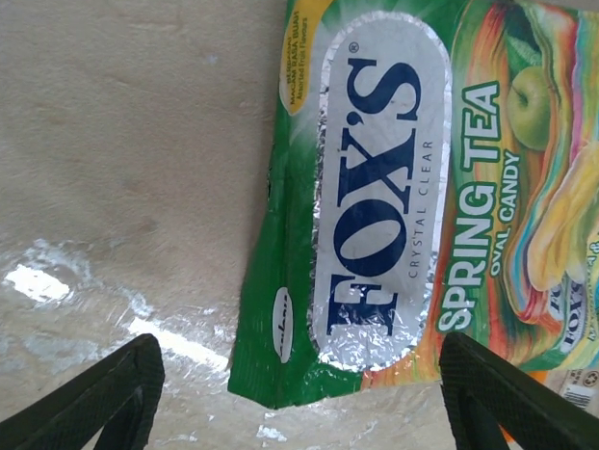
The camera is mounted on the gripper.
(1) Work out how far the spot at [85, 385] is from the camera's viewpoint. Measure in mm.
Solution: 69 millimetres
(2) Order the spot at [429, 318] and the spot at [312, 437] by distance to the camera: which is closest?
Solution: the spot at [429, 318]
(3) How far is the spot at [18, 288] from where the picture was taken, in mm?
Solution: 108 millimetres
